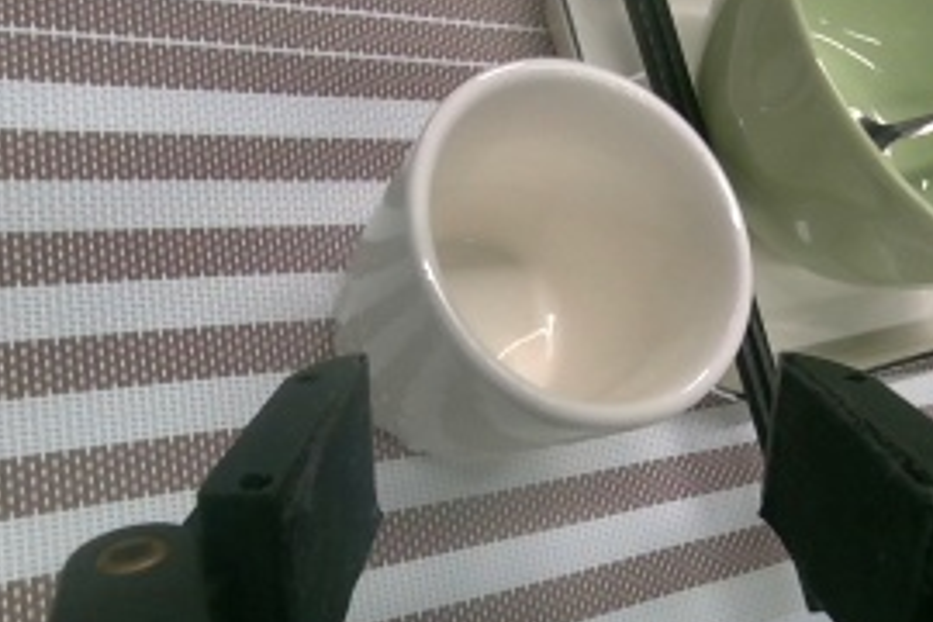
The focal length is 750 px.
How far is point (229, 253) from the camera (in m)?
0.166
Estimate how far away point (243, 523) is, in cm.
6.9
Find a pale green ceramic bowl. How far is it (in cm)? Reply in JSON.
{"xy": [893, 32], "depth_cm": 23.3}
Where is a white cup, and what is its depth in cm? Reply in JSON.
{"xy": [544, 298], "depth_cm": 18.5}
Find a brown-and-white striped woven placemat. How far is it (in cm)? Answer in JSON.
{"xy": [171, 101], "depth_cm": 16.9}
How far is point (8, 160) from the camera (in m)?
0.152
